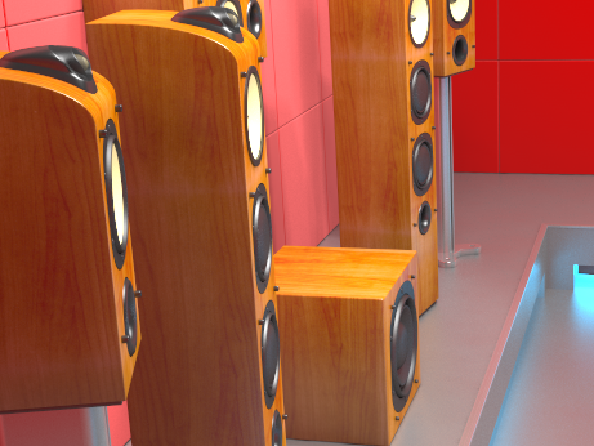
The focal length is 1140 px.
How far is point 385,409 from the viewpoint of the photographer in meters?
2.57

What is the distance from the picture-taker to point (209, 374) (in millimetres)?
1894

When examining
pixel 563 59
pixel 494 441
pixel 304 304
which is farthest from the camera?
pixel 563 59

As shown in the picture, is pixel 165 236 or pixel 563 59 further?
pixel 563 59

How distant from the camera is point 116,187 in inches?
57.8

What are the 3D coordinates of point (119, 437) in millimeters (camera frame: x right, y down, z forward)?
(-410, 497, 2667)

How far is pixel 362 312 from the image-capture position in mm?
2523

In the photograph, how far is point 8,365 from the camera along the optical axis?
136cm

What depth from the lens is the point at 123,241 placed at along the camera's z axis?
56.8 inches

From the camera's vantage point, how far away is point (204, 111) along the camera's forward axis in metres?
1.77

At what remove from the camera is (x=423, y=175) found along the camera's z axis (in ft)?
10.8

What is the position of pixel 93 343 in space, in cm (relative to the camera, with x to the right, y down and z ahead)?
(-24, 14, 136)

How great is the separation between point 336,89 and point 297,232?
0.79 metres

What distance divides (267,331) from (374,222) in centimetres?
141

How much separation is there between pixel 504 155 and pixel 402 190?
1888mm

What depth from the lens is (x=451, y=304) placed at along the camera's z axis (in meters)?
3.47

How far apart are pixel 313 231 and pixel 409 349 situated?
134cm

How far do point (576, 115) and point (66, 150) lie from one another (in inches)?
152

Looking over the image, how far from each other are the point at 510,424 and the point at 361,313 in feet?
2.99

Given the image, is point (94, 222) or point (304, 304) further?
point (304, 304)

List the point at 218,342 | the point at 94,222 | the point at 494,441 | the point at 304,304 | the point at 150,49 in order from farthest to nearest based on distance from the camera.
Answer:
the point at 494,441 → the point at 304,304 → the point at 218,342 → the point at 150,49 → the point at 94,222

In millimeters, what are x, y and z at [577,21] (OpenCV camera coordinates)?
(1180, -847, 4748)

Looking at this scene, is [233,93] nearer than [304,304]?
Yes
